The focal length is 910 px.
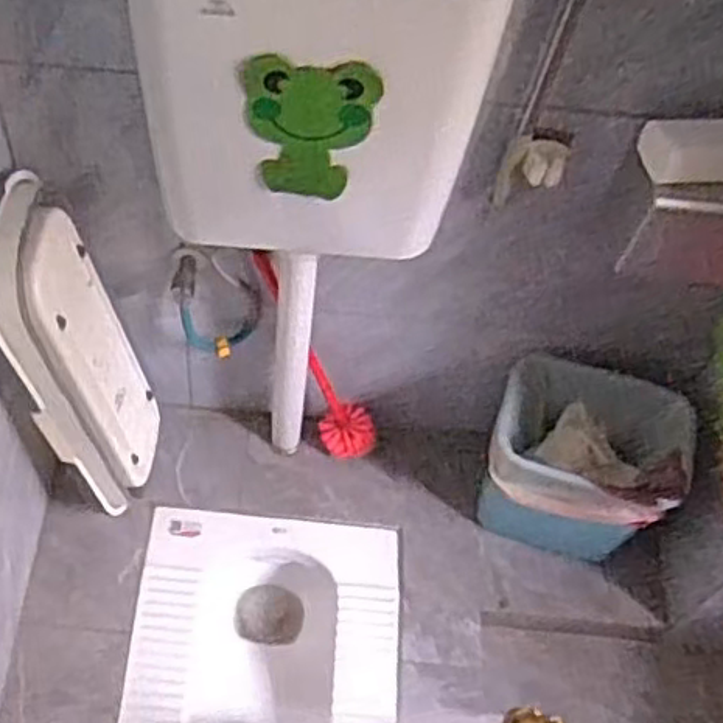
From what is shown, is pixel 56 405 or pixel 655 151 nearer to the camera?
pixel 655 151

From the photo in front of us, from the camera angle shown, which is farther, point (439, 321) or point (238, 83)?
point (439, 321)

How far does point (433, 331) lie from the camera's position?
142.8 cm

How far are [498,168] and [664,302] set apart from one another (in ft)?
1.109

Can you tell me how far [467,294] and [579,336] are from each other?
175 millimetres

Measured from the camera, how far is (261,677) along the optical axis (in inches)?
56.16

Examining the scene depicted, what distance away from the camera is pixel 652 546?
1.459 m

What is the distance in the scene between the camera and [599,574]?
1.490 m

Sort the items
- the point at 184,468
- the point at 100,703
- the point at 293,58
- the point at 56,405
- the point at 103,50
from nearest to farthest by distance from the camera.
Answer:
1. the point at 293,58
2. the point at 103,50
3. the point at 56,405
4. the point at 100,703
5. the point at 184,468

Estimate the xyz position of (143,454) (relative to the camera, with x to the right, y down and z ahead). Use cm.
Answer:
(-34.4, 14.8, 141.4)

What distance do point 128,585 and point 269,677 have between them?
0.911 ft

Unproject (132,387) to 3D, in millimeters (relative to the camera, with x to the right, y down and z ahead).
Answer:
(-349, 40, 1368)

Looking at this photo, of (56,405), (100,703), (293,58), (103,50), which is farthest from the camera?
(100,703)

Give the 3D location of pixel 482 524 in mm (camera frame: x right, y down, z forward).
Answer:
(197, 270, 1521)

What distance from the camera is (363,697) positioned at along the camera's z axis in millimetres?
1348

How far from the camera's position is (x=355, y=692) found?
1354 mm

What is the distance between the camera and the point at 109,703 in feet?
4.246

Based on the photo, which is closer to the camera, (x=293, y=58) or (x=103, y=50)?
(x=293, y=58)

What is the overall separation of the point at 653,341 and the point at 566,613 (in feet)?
1.529

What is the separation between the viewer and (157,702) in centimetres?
131.4

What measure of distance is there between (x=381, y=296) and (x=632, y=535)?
54.3 cm

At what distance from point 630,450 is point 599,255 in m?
0.307

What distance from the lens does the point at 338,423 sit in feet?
4.998
